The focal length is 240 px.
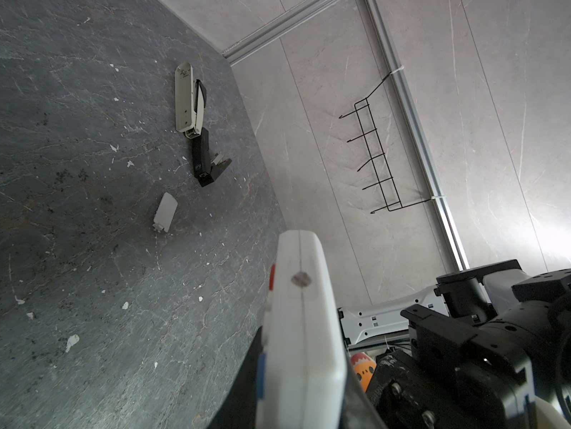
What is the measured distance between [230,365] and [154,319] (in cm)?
15.3

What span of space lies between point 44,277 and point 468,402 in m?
0.32

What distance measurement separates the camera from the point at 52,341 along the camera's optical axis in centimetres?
21.5

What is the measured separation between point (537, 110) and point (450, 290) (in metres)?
0.60

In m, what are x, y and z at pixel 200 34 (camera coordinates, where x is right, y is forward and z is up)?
(-0.232, 0.650, 0.463)

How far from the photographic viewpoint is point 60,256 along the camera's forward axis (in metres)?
0.23

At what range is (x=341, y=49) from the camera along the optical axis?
2.390 ft

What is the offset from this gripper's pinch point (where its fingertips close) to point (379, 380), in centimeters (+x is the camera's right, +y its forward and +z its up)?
(5.3, 4.9, -4.6)

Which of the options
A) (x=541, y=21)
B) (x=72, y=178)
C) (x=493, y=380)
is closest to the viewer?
(x=493, y=380)

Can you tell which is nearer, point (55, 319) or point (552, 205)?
point (55, 319)

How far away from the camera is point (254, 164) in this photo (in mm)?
727

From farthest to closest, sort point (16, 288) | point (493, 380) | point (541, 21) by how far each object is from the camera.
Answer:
point (541, 21) → point (16, 288) → point (493, 380)

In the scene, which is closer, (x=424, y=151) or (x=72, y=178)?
(x=72, y=178)

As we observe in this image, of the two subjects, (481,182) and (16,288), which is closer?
(16,288)

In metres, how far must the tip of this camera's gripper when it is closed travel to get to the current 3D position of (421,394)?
0.09

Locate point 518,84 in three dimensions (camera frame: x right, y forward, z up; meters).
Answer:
(0.642, 0.612, 0.334)

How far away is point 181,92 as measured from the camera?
0.46 meters

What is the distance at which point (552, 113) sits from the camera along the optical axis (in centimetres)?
60.1

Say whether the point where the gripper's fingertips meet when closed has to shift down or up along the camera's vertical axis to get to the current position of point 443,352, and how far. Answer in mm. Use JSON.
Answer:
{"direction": "down", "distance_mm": 23}

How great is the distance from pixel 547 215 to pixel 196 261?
0.92m

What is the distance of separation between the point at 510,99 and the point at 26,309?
1003 millimetres

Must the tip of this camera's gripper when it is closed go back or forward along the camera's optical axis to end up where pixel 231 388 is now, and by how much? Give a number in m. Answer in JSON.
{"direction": "back", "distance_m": 0.027}

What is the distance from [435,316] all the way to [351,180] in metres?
0.67

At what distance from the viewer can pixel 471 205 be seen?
69.3 cm

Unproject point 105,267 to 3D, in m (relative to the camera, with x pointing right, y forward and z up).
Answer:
(-0.190, 0.267, -0.051)

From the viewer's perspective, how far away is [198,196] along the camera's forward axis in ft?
1.44

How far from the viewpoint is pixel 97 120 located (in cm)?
30.5
